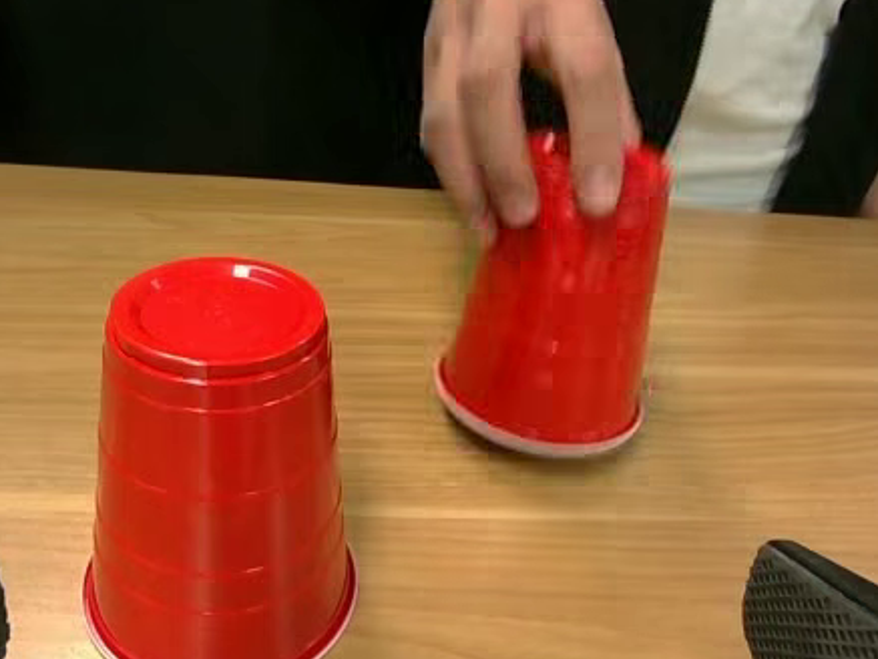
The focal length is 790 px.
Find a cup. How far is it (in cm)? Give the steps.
Position in the image: (220, 585)
Edge pixels: (99, 477), (338, 477)
Apparent size = 338 − 99 = 239 px
Physical size ≈ 7.0 cm
Distance from the camera = focal length × physical size ÷ apparent size = 790 × 7.0 ÷ 239 = 23.1 cm
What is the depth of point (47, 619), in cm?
26.1
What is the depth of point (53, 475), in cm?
31.9
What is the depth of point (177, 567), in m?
0.223
